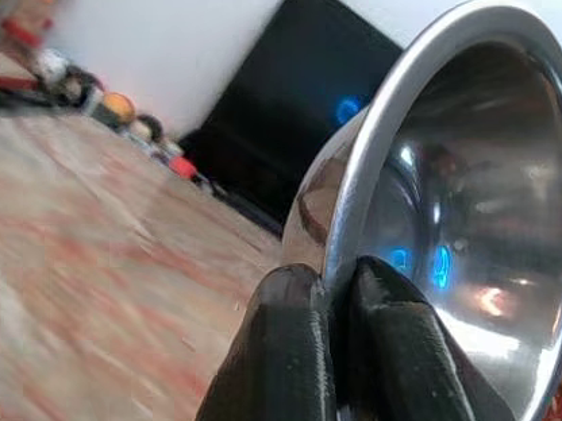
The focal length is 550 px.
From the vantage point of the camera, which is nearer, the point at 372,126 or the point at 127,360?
the point at 372,126

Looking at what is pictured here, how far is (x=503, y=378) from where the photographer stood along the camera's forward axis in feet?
0.54

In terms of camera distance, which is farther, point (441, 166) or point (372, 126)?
point (441, 166)

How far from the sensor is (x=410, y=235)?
0.565ft

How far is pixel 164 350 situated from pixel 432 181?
34.0 cm

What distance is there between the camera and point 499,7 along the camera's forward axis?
11.4 centimetres

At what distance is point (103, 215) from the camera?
64.1cm

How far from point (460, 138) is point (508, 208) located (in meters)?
0.03

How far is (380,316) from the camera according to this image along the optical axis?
0.242 feet

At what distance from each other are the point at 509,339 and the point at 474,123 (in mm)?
69

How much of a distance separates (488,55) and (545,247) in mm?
76

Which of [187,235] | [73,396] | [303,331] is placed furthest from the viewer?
[187,235]

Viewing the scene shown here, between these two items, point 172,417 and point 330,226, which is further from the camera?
point 172,417

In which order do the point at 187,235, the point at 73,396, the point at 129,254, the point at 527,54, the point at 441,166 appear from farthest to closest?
the point at 187,235, the point at 129,254, the point at 73,396, the point at 441,166, the point at 527,54

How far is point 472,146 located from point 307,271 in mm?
99

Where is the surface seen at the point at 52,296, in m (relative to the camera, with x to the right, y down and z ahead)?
(-0.178, 0.067, 0.425)

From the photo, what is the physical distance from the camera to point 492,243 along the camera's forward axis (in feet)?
0.58

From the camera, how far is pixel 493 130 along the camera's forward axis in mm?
161

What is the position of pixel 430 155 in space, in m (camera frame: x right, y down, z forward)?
(0.044, -0.016, 0.165)

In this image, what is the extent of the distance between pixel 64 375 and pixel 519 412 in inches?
11.35

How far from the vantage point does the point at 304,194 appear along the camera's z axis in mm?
110

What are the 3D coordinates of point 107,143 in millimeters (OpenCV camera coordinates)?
(-302, -114, 969)

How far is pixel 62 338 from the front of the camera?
0.39m
